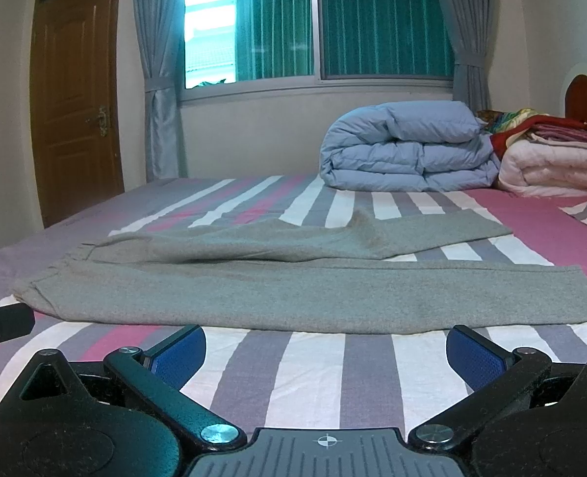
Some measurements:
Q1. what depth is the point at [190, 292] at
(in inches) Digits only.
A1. 18

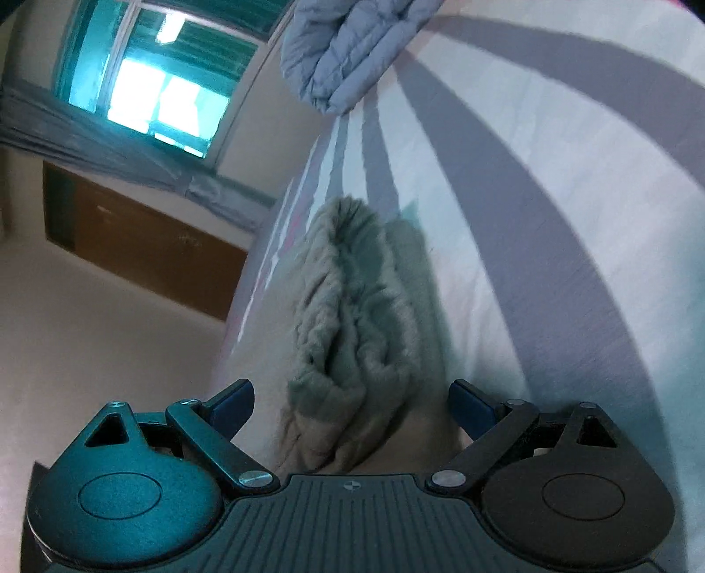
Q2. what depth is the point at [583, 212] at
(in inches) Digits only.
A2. 4

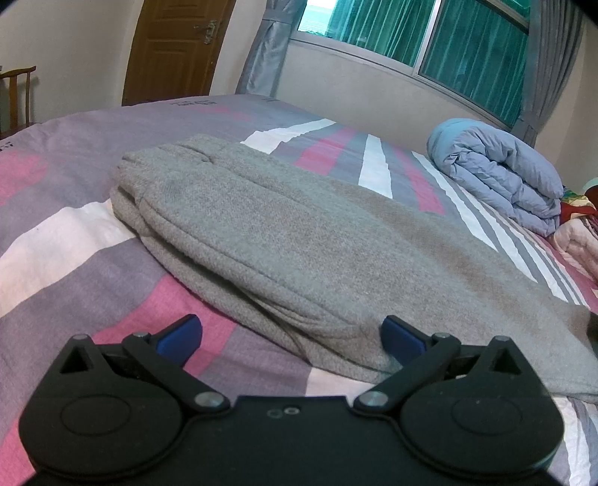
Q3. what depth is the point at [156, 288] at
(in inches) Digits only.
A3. 5

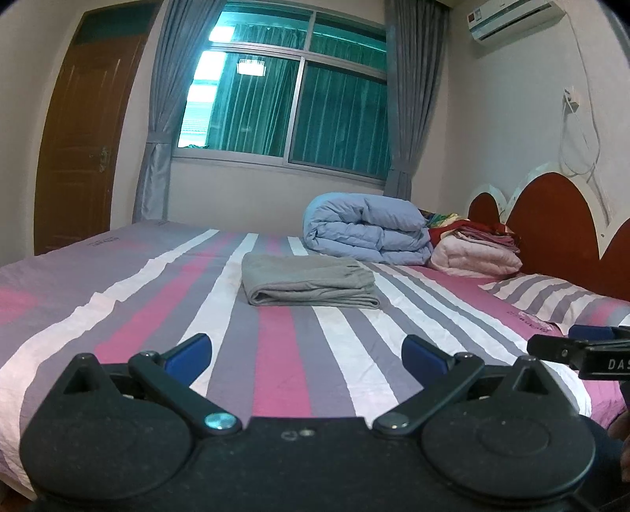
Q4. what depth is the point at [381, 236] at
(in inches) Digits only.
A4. 45

